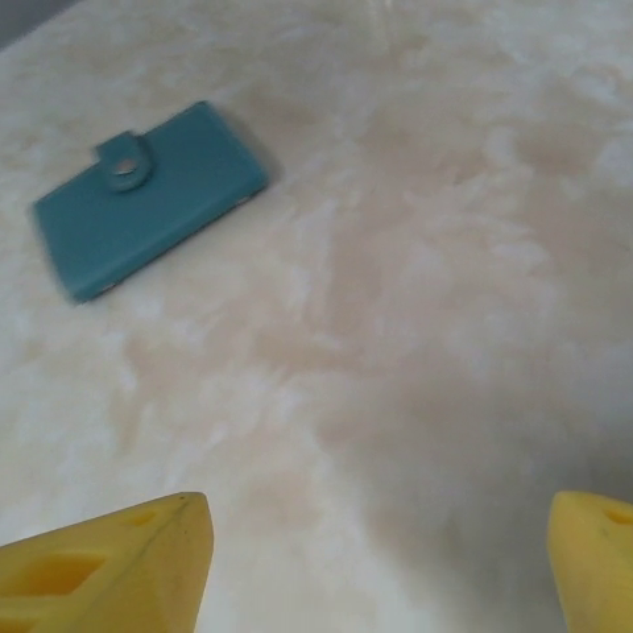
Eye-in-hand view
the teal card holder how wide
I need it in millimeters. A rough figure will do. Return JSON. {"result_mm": 102}
